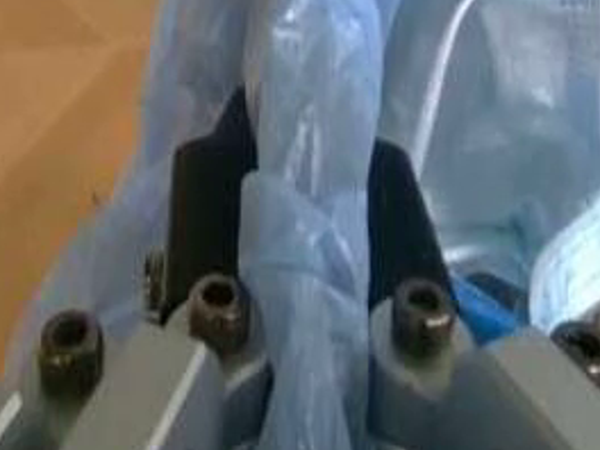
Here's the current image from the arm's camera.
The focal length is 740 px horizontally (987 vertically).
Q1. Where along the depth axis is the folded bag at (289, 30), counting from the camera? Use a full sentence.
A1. Seen from the camera, the folded bag at (289, 30) lies at a depth of 0.095 meters.

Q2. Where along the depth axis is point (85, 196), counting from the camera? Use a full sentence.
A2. Seen from the camera, point (85, 196) lies at a depth of 0.511 meters.

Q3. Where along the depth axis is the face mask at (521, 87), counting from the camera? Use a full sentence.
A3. Seen from the camera, the face mask at (521, 87) lies at a depth of 0.187 meters.

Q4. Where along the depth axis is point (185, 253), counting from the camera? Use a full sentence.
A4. Seen from the camera, point (185, 253) lies at a depth of 0.101 meters.

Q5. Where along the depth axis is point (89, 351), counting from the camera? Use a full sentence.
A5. Seen from the camera, point (89, 351) lies at a depth of 0.090 meters.

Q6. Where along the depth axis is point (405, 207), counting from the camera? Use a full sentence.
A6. Seen from the camera, point (405, 207) lies at a depth of 0.111 meters.

